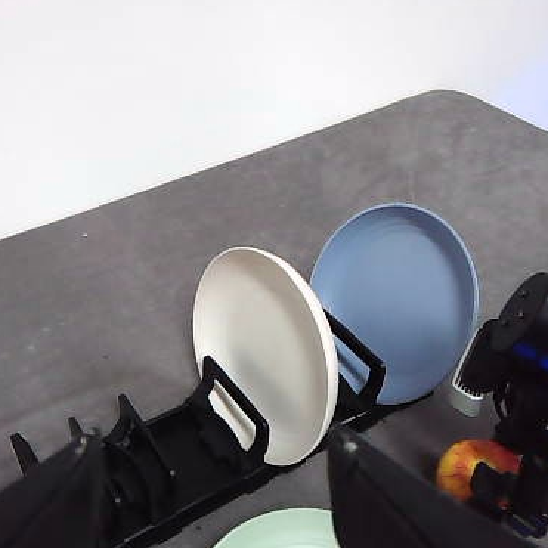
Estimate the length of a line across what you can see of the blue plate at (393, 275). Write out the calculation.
Physical size ~ 17.9 cm
Opposite edges: (358, 214), (449, 370)
Size in pixels = sqrt((449 - 358)**2 + (370 - 214)**2) = 181 px
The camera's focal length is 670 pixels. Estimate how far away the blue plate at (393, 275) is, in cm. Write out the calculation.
Depth = focal length * physical size / size in pixels = 670 * 17.9 / 181 = 66.3 cm
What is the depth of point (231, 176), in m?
1.018
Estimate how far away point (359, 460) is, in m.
0.112
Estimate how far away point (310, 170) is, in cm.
101.9
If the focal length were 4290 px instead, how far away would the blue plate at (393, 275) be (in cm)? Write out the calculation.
Depth = focal length * physical size / size in pixels = 4290 * 17.9 / 181 = 424.3 cm
